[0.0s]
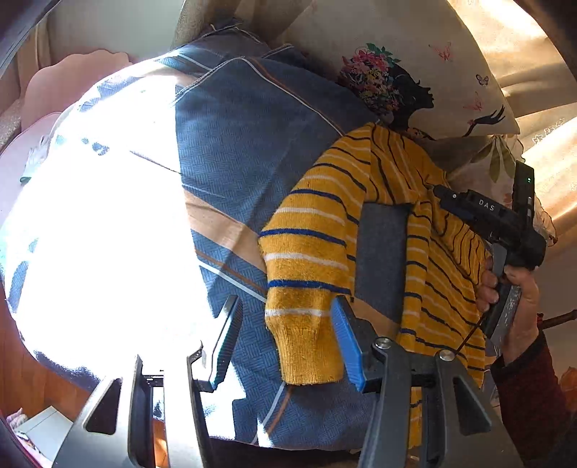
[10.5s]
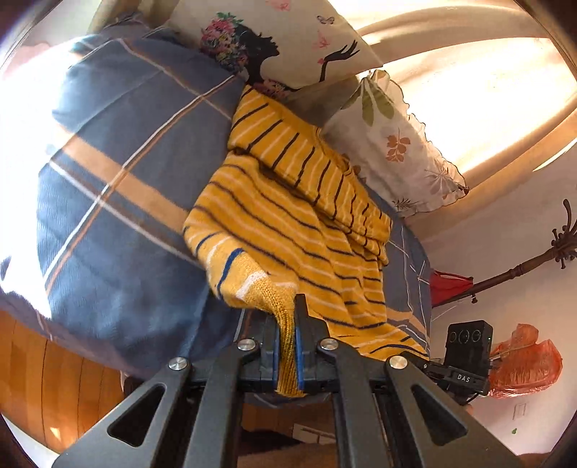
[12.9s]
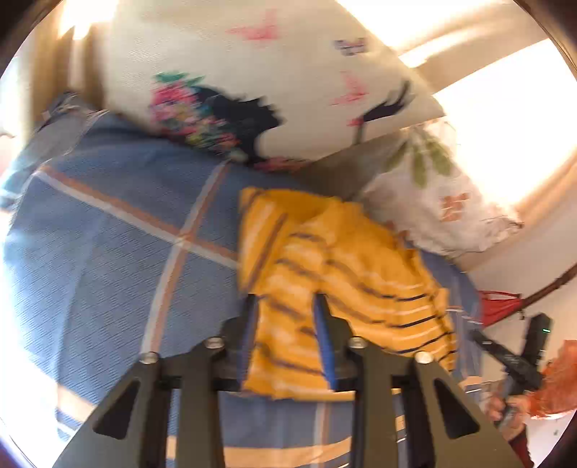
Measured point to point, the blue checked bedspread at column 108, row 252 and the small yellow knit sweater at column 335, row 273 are 9.3in apart.
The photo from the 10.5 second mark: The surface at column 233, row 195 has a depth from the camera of 8.5in.
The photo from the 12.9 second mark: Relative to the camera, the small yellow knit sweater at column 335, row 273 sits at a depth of 9.7in.
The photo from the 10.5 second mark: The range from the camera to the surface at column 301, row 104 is 16.9in.
